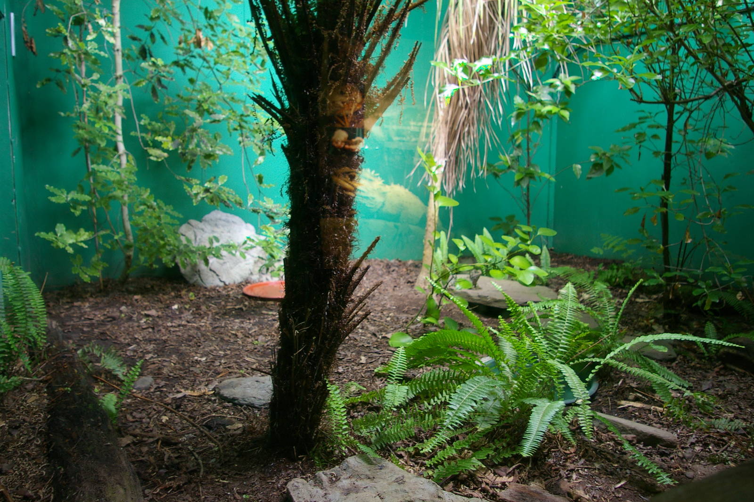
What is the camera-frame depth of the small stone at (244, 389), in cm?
188.0
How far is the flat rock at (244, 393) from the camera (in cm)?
188.0
